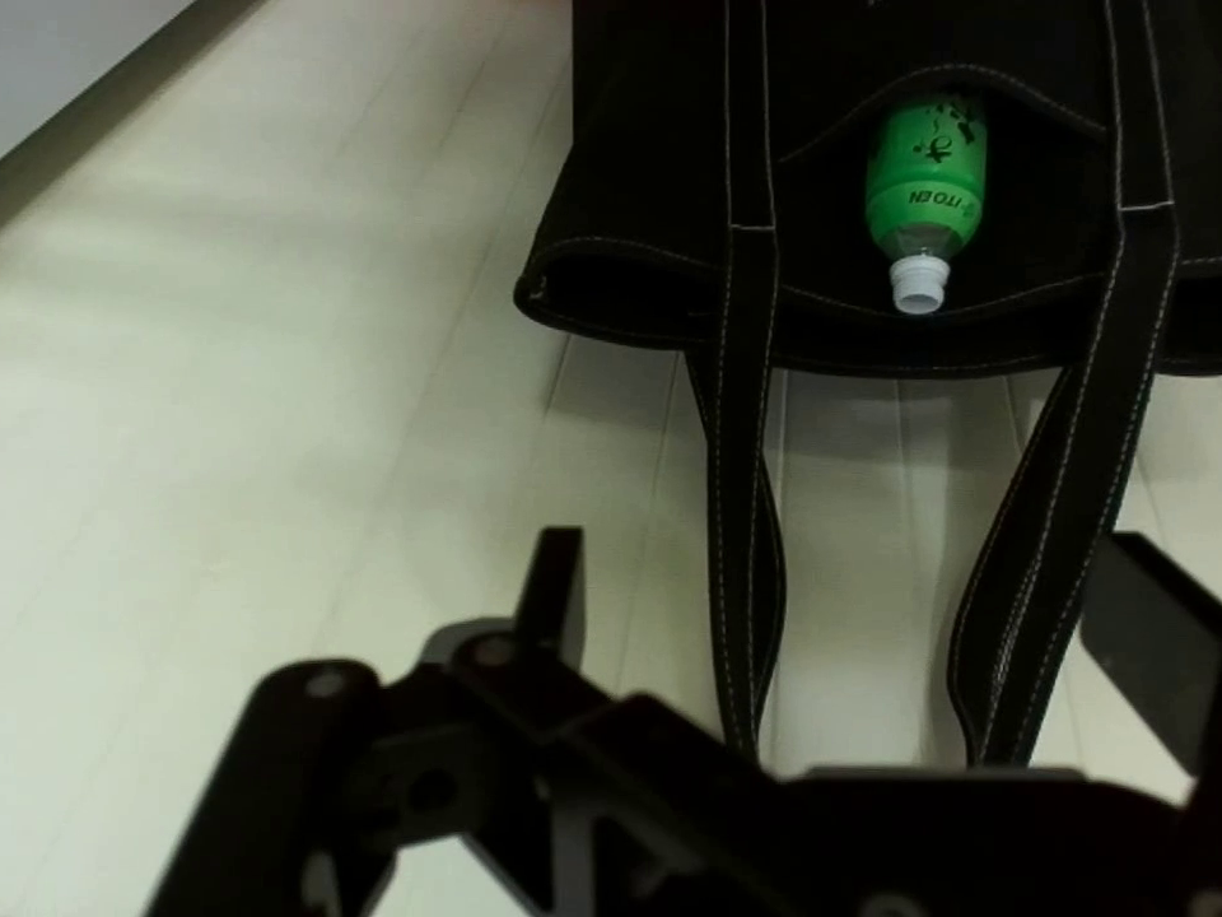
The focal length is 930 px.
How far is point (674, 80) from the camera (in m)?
0.590
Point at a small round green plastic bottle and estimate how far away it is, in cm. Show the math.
Position in the image: (928, 180)
Edge pixels: (920, 315), (929, 95)
Span in pixels = sqrt((929 - 920)**2 + (315 - 95)**2) = 220 px
True span ~ 12.0 cm
Depth = focal length * true span / span in pixels = 930 * 12.0 / 220 = 50.7 cm
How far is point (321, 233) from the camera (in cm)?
78.7
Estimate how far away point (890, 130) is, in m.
0.517
